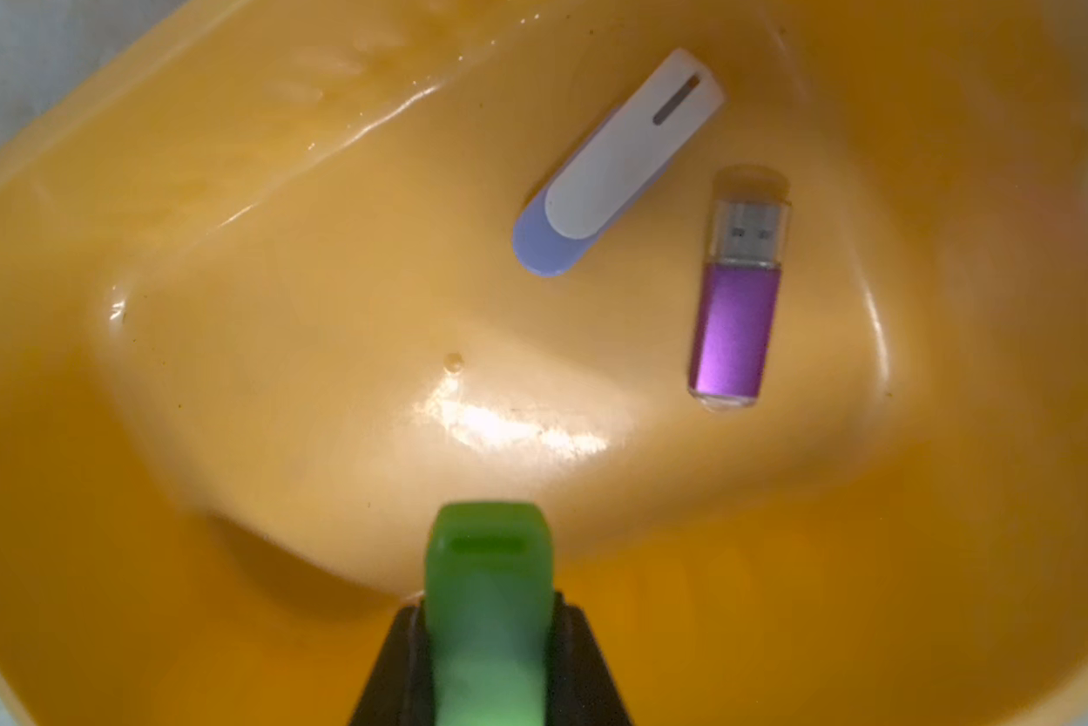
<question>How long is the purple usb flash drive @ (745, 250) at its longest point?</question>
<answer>Looks like 5.0 centimetres.</answer>
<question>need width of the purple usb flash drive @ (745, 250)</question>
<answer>Close to 1.7 centimetres.</answer>
